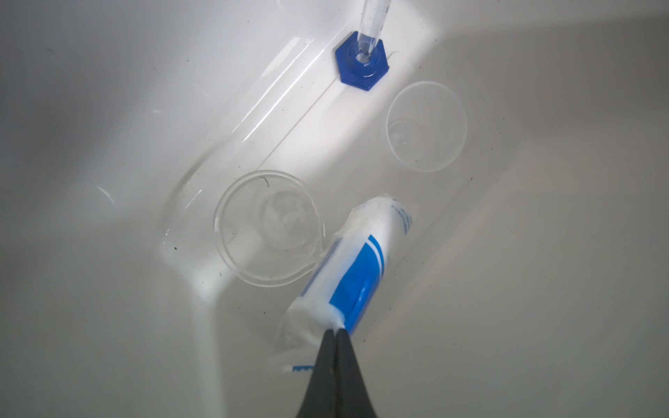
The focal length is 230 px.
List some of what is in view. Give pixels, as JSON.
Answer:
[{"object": "long clear tube", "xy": [374, 22]}]

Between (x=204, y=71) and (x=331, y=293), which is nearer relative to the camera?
(x=331, y=293)

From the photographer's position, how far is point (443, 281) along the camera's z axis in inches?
7.77

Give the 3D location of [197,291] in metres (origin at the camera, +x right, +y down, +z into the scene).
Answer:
(-0.112, 0.062, 0.191)

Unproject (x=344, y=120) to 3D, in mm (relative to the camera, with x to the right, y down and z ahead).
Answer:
(8, -68, 193)

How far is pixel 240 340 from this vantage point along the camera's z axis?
0.195 m

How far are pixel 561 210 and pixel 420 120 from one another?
0.113 meters

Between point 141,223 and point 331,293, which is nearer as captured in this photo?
point 331,293

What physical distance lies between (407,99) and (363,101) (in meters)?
0.037

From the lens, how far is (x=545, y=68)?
0.511ft

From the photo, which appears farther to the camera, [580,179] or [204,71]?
[204,71]

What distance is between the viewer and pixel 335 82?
19.1 centimetres

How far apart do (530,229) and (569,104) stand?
85 mm

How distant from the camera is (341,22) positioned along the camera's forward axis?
0.187 m

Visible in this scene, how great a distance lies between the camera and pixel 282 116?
188 mm

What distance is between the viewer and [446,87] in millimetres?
197

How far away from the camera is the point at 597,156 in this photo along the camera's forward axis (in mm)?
148

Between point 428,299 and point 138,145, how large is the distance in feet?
0.862
